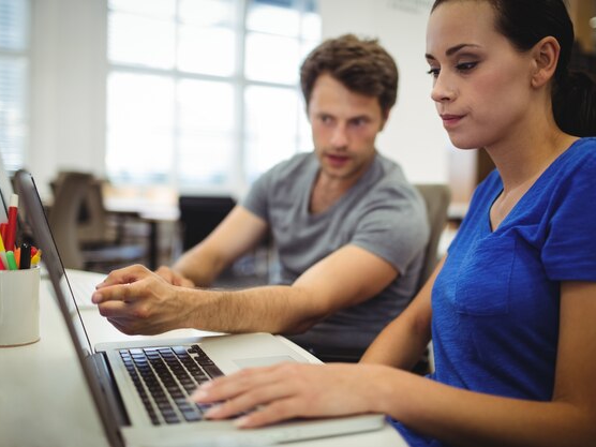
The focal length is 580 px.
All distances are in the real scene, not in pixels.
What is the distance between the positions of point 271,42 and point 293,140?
1.26 m

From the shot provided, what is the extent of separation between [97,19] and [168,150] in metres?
1.59

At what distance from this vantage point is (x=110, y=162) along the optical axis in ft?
21.5

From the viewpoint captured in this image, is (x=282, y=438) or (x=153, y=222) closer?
(x=282, y=438)

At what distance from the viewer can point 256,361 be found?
0.80m

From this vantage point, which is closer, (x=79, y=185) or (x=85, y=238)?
(x=79, y=185)

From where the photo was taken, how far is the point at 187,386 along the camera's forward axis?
67 cm

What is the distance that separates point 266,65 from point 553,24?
6729 mm

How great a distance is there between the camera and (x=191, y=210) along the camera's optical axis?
450 centimetres

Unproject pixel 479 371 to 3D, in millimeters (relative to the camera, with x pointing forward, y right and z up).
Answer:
(843, 264, -215)

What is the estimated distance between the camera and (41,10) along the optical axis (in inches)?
240

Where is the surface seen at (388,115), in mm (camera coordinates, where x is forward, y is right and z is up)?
(1612, 251, 301)

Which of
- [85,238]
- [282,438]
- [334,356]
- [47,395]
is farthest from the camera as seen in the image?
[85,238]

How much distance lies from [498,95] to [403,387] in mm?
436

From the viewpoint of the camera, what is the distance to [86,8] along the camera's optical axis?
6.21 meters

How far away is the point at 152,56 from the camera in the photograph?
6.71 m

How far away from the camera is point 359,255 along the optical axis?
129 cm

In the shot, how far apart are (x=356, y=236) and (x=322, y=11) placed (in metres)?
3.04

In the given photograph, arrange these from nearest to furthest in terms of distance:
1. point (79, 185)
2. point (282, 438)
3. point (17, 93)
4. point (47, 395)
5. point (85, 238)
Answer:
point (282, 438) < point (47, 395) < point (79, 185) < point (85, 238) < point (17, 93)

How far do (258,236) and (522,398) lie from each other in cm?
109

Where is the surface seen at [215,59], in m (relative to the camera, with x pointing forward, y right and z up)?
(7.03, -0.99, 1.99)

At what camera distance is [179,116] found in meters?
6.85

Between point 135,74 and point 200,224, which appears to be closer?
point 200,224
